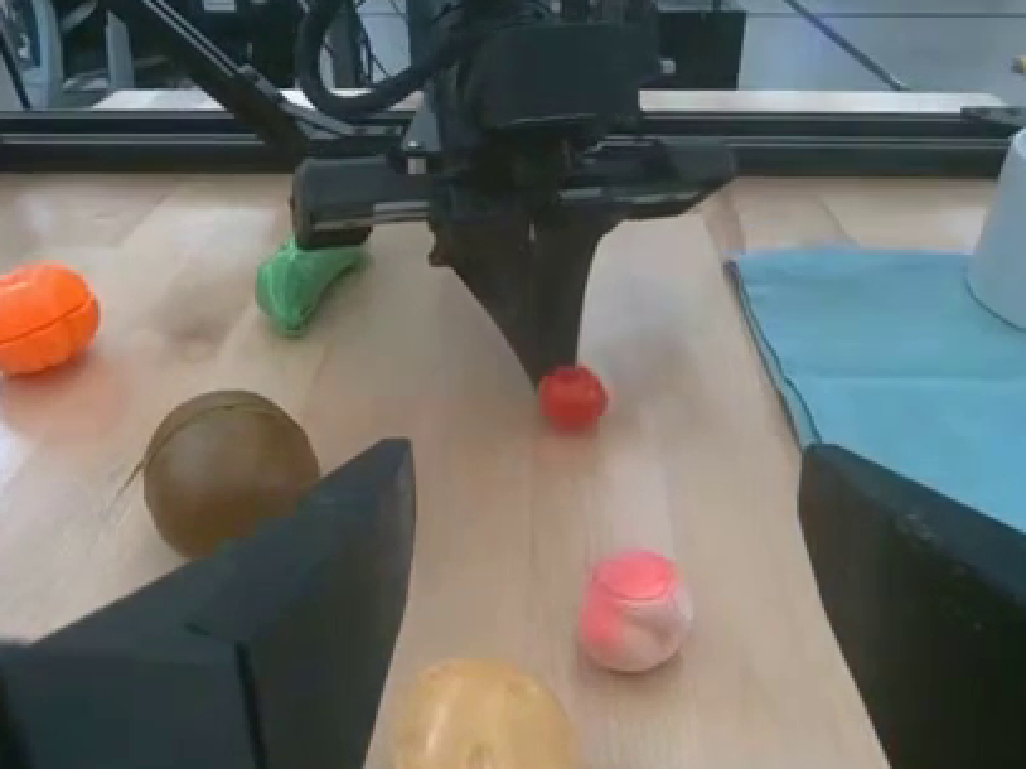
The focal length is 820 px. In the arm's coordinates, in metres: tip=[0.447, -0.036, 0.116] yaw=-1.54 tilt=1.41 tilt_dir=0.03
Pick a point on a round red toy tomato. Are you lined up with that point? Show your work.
Round red toy tomato: pixel (573, 394)
Where the gripper would land, going straight down: below the picture
Offset right in the picture ≈ 0.005 m
Offset up in the picture ≈ 0.180 m
Picture right, in the arm's axes = (cos(yaw), sin(yaw)) = (cos(-1.54), sin(-1.54)) = (0.031, -1.000)
Picture up, in the arm's axes = (-sin(yaw), cos(yaw)) = (1.000, 0.031)
Move = offset right × picture right + offset up × picture up = 0.005 × (0.031, -1.000) + 0.180 × (1.000, 0.031) = (0.180, 0.001) m
Target = tip + move = (0.447, -0.036) + (0.180, 0.001) = (0.627, -0.035) m
Distance to move = √(0.180² + 0.001²) = 0.180 m
Lined up (within 0.02 m)? 0.180 ≥ 0.02, so no
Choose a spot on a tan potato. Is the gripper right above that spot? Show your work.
Tan potato: pixel (482, 745)
Where the gripper would land, going straight down: below the picture
Offset right in the picture ≈ -0.021 m
Offset up in the picture ≈ 0.027 m
Picture right, in the arm's axes = (cos(yaw), sin(yaw)) = (cos(-1.54), sin(-1.54)) = (0.031, -1.000)
Picture up, in the arm's axes = (-sin(yaw), cos(yaw)) = (1.000, 0.031)
Move = offset right × picture right + offset up × picture up = -0.021 × (0.031, -1.000) + 0.027 × (1.000, 0.031) = (0.026, 0.022) m
Target = tip + move = (0.447, -0.036) + (0.026, 0.022) = (0.473, -0.014) m
Distance to move = √(0.026² + 0.022²) = 0.034 m
Lined up (within 0.02 m)? 0.034 ≥ 0.02, so no
